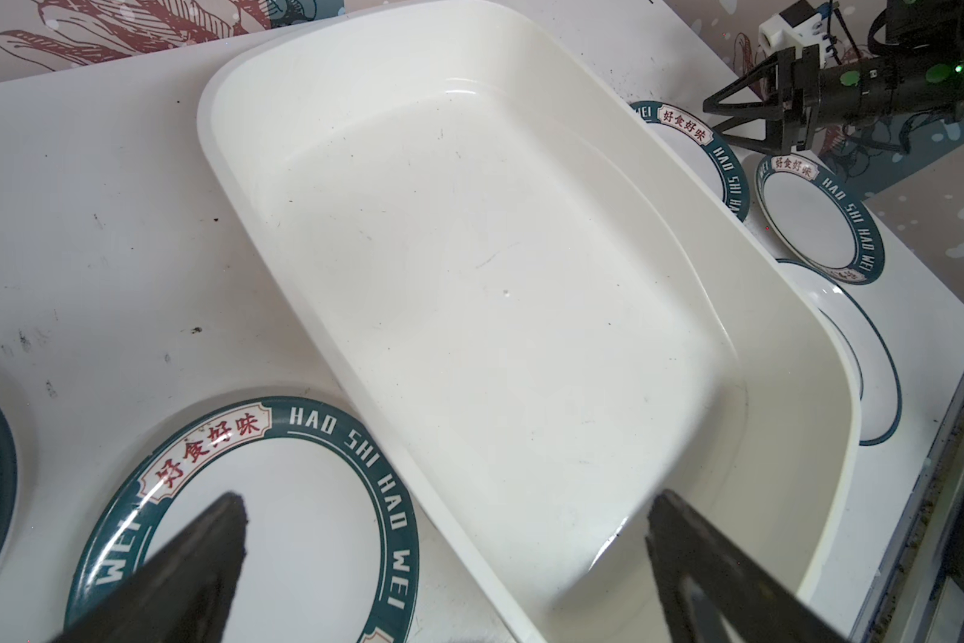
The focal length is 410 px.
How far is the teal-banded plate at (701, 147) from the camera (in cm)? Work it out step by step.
Real span: about 16.0 cm
Edge pixels: (655, 101), (749, 198)
Span in the image = sqrt((749 - 655)^2 + (198 - 101)^2) = 135 px
Depth = focal length * real span / span in the image = 410 * 16.0 / 135 = 48.6 cm
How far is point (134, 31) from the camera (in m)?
0.373
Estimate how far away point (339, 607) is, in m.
0.245
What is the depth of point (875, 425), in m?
0.405
